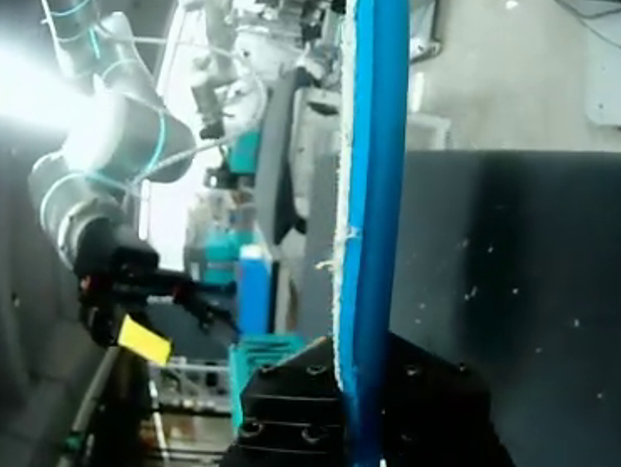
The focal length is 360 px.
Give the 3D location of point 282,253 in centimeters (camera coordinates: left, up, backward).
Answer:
(12.0, -8.5, -149.3)

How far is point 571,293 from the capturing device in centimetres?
15.7

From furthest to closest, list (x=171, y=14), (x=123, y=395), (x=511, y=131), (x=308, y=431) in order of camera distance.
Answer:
1. (x=171, y=14)
2. (x=123, y=395)
3. (x=511, y=131)
4. (x=308, y=431)

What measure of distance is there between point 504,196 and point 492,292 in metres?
0.07

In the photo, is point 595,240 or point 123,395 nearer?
point 595,240

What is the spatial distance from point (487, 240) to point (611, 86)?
2.646 ft

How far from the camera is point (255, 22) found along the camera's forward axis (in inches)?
126.50

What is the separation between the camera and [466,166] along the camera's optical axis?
264mm

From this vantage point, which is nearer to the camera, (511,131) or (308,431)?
(308,431)

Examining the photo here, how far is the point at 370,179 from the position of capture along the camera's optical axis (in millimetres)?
71

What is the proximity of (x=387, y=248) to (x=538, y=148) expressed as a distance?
115.9cm

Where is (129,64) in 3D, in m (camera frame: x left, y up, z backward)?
(0.241, 0.207, -0.375)

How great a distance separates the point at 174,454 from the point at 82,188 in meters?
4.23

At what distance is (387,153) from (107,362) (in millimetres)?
5032

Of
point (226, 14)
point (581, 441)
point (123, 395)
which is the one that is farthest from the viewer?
point (123, 395)

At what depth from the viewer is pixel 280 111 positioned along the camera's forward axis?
5.013 ft

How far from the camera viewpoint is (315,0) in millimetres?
3215

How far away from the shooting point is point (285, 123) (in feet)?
4.34

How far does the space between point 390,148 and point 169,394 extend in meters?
4.88

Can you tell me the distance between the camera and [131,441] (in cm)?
337.8

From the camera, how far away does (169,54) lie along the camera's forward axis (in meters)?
4.53

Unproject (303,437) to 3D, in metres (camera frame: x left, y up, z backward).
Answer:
(0.003, -0.048, -0.073)
